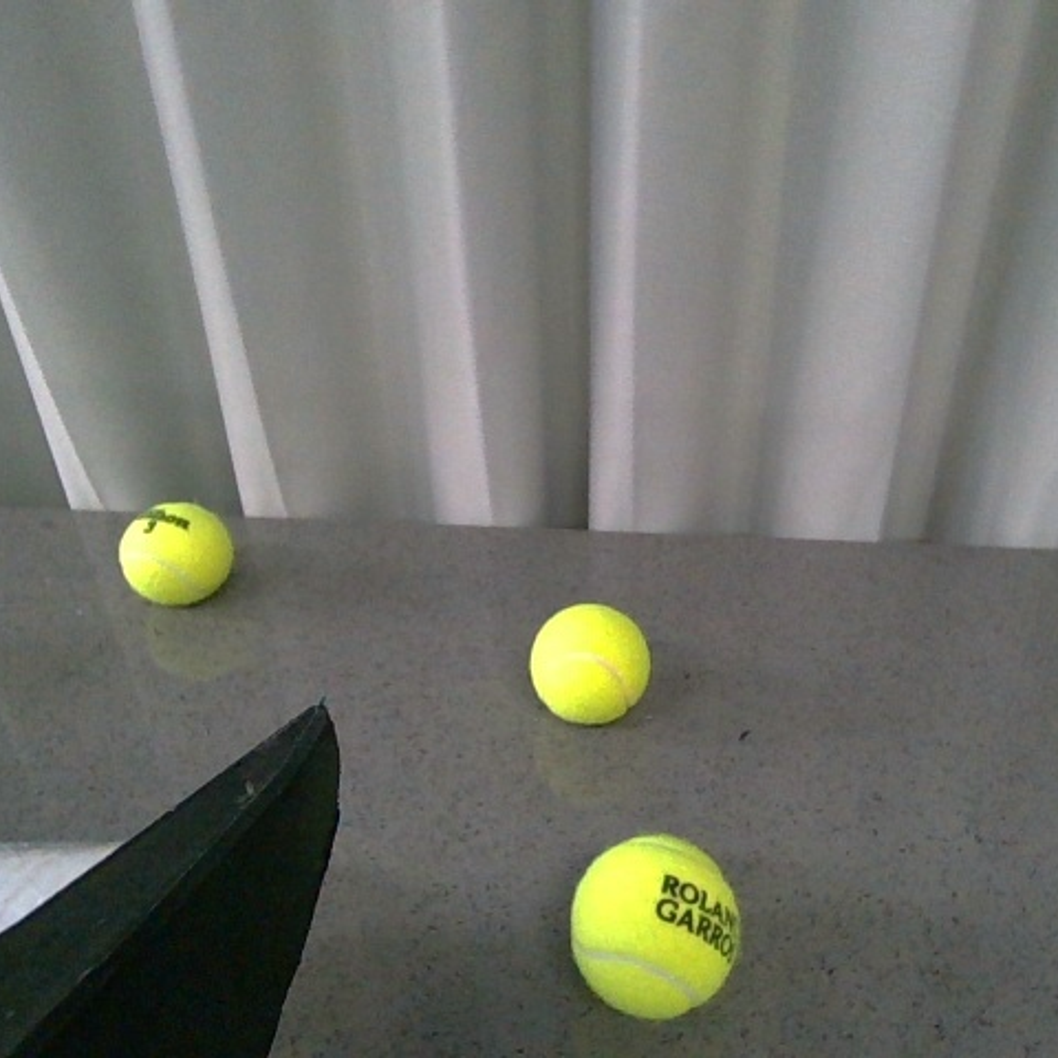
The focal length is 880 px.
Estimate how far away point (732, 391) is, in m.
0.679
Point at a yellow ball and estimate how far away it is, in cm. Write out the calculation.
Position in the image: (173, 552)
Edges: (176, 503), (176, 605)
Apparent span = 605 - 503 = 102 px
Real span ≈ 6.7 cm
Depth = focal length · real span / apparent span = 880 · 6.7 / 102 = 57.8 cm
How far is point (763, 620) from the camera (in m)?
0.609
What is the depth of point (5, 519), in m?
0.710
